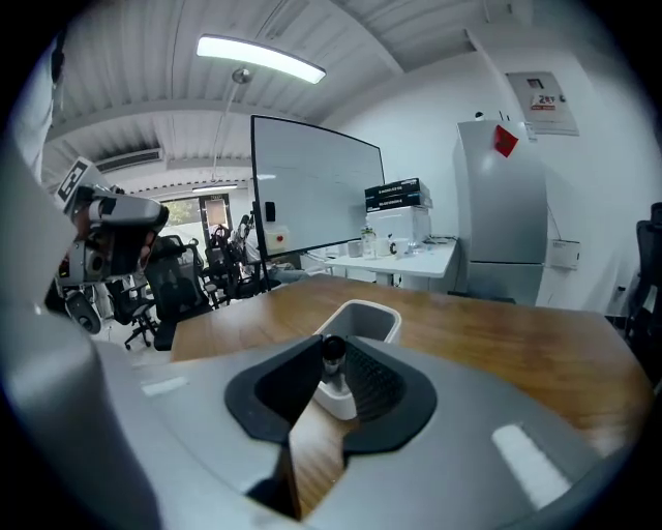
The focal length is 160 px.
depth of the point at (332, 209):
1081mm
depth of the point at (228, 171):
3264mm
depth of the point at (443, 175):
1182mm
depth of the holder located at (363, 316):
232mm
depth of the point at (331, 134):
1000mm
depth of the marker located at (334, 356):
103mm
